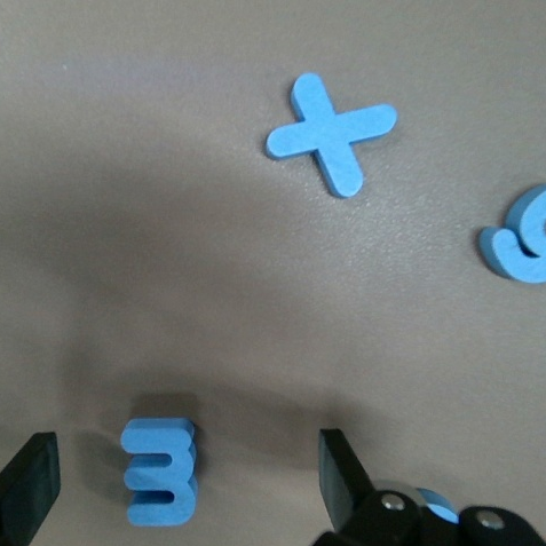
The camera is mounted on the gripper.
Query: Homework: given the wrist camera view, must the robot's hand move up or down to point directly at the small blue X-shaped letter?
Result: Shift up, then it points at the small blue X-shaped letter.
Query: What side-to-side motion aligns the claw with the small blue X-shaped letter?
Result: It comes to 4.2 centimetres right.
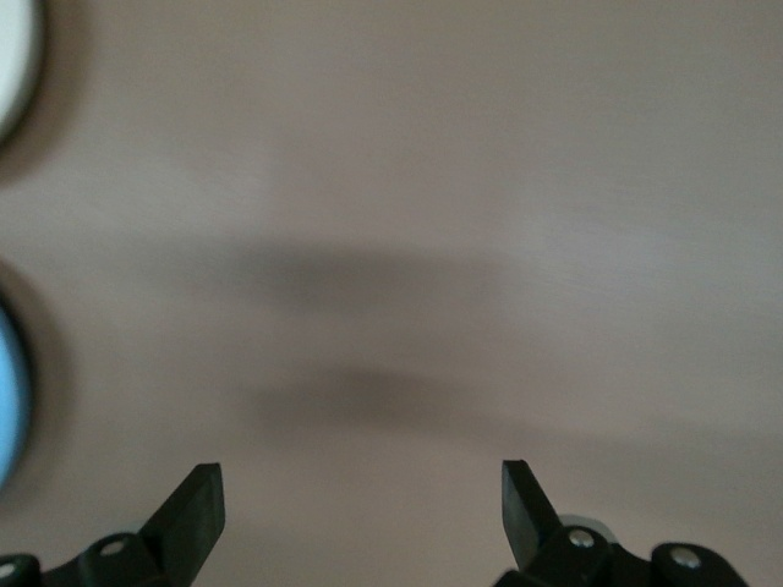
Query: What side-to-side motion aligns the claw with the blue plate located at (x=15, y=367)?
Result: It comes to 23.0 centimetres left.
